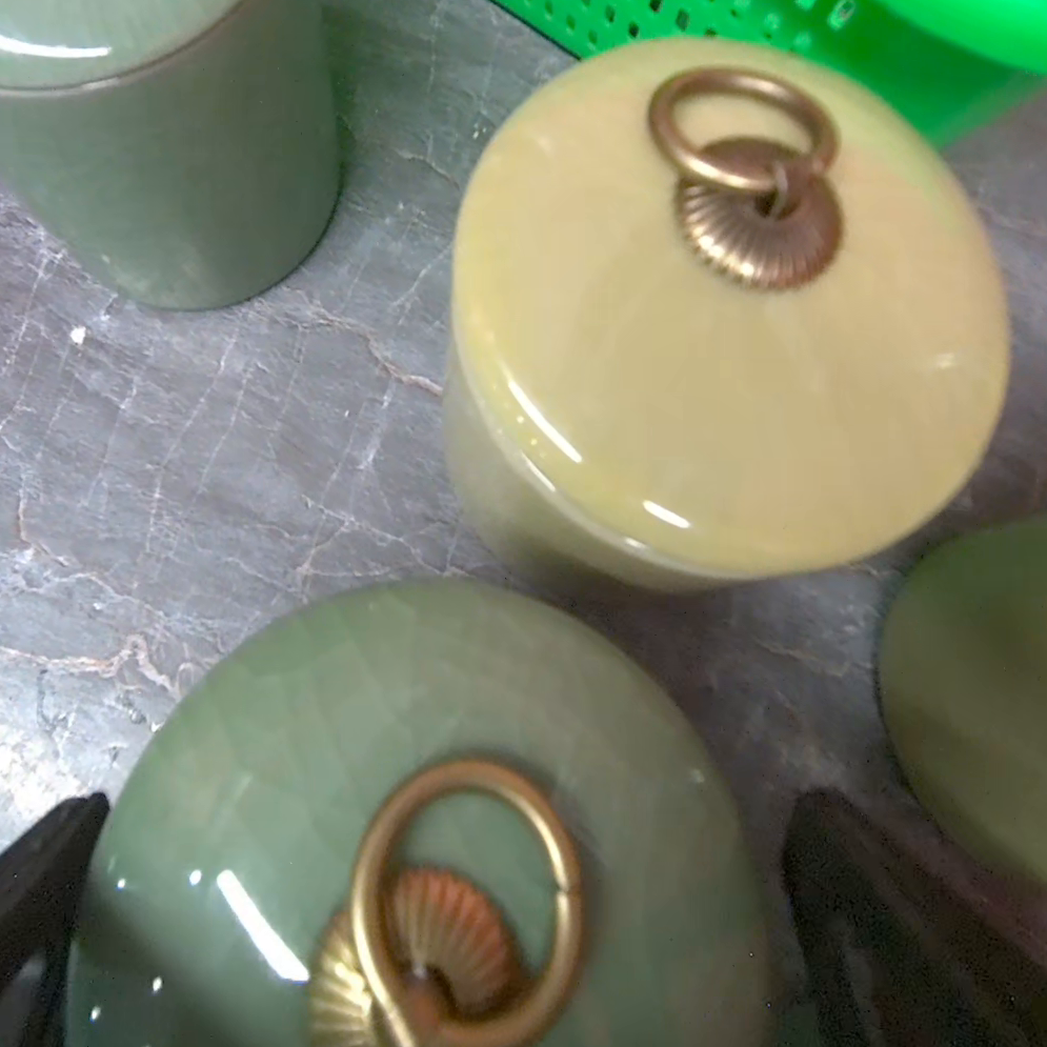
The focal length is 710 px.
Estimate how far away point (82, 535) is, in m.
0.17
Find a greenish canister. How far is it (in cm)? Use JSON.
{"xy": [419, 679], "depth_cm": 8.0}
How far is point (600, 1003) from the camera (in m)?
0.07
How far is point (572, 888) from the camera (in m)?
0.07
